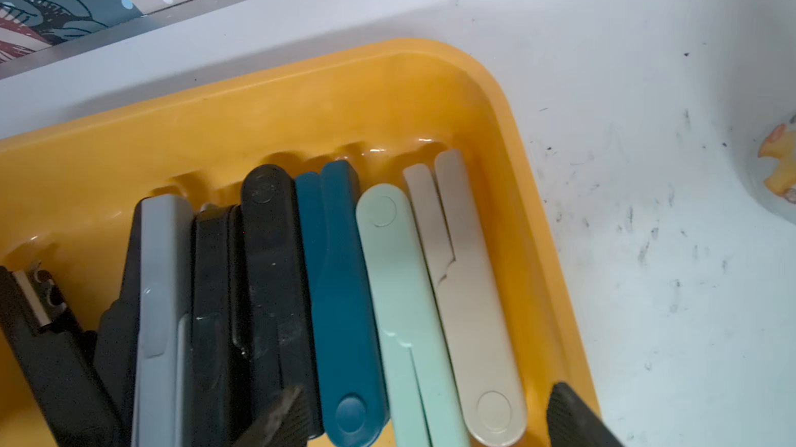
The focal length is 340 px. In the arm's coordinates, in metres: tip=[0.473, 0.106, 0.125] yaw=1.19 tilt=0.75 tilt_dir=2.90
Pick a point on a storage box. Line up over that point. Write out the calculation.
Storage box: at (45, 191)
Going straight down, the gripper lands at: (450, 361)
Error right in the image ≈ -0.245 m
Error up in the image ≈ 0.084 m
Image right, in the arm's axes = (cos(yaw), sin(yaw)) = (cos(1.19), sin(1.19)) = (0.372, 0.928)
Image up, in the arm's axes = (-sin(yaw), cos(yaw)) = (-0.928, 0.372)
Move = error right × image right + error up × image up = -0.245 × (0.372, 0.928) + 0.084 × (-0.928, 0.372) = (-0.169, -0.196) m
Goal = tip + move = (0.473, 0.106) + (-0.169, -0.196) = (0.304, -0.090) m
Distance to move = √((-0.169)² + (-0.196)²) = 0.259 m
Lined up to begin with (within 0.02 m)? 0.259 ≥ 0.02, so no
